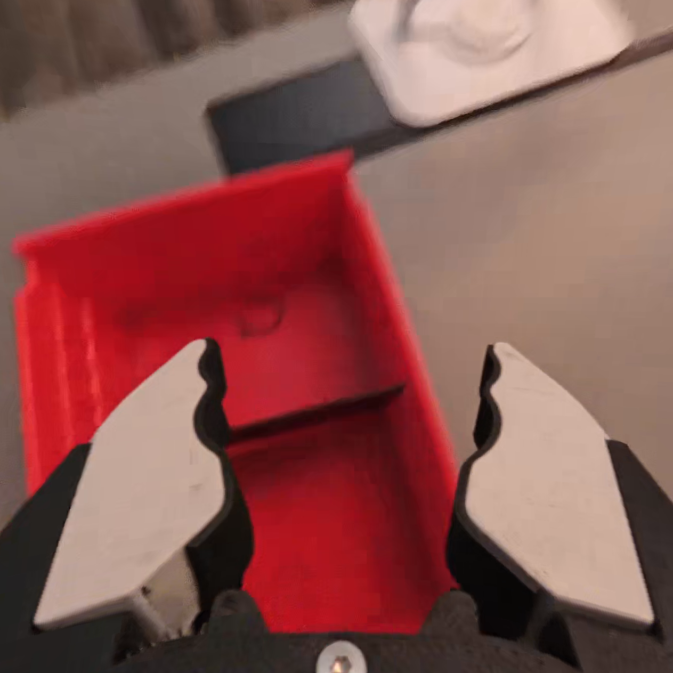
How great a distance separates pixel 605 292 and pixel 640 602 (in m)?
0.333

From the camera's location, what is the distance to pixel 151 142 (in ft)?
1.389

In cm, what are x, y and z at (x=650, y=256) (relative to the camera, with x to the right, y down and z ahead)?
(25.2, -6.2, 33.8)

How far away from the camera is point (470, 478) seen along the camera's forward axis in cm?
7.6

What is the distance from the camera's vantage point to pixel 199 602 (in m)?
0.066

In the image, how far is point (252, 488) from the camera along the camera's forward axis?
310 millimetres

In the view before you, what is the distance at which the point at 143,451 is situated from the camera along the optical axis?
8.5 cm

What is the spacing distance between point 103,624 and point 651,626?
0.242ft

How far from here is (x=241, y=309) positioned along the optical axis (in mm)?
355

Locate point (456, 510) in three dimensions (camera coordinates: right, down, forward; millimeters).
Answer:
(21, 30, 70)

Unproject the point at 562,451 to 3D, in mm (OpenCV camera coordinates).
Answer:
(45, 23, 81)

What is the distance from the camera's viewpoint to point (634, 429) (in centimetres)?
29.8

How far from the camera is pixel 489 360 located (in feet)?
0.379

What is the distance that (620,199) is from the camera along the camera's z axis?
1.171 feet

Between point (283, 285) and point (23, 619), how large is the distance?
313mm

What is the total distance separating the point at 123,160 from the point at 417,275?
0.958 ft
